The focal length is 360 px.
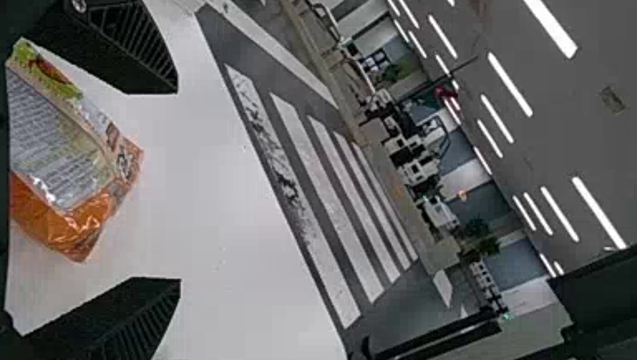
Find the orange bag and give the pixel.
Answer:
[75, 161]

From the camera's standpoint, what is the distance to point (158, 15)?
665mm

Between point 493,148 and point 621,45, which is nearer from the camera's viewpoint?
point 621,45

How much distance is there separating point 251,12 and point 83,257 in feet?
16.557

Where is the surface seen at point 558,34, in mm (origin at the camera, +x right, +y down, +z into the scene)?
(2406, -1468, 3657)

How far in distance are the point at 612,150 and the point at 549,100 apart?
1.144 meters

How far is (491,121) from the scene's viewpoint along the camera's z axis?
8.870m

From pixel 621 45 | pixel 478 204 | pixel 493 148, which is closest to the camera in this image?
pixel 621 45

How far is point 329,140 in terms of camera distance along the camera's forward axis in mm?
4883

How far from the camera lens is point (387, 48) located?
50.324 feet

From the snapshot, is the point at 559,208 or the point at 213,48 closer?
the point at 213,48

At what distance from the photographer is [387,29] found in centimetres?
1531.2

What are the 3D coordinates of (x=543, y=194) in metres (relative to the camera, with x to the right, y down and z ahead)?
(4.975, 0.334, 8.033)

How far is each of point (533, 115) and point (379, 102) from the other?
408.0 centimetres

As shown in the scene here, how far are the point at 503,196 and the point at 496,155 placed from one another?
405.3cm

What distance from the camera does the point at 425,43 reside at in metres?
11.346

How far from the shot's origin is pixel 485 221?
14.079 meters

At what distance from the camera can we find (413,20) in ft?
35.573
